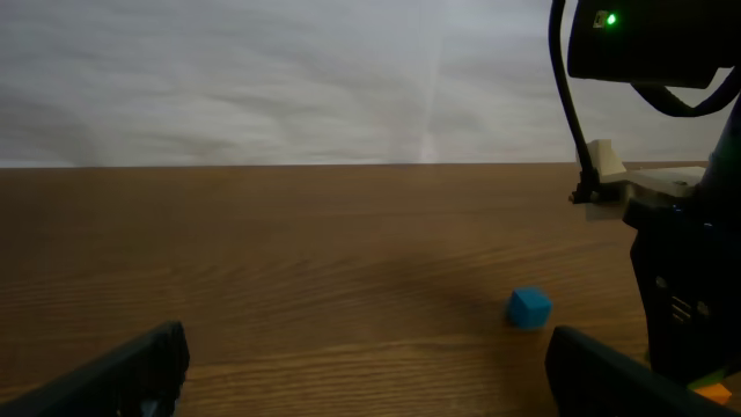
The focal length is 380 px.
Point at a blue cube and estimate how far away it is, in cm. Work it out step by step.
Pixel: (527, 307)
Endpoints: (506, 308), (551, 308)
Apparent size = 551 - 506 = 45 px
True size ≈ 4.0 cm
Depth = focal length × true size / apparent size = 380 × 4.0 / 45 = 33.8 cm
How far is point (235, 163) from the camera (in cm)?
60.5
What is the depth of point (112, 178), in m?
0.534
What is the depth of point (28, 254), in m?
0.383
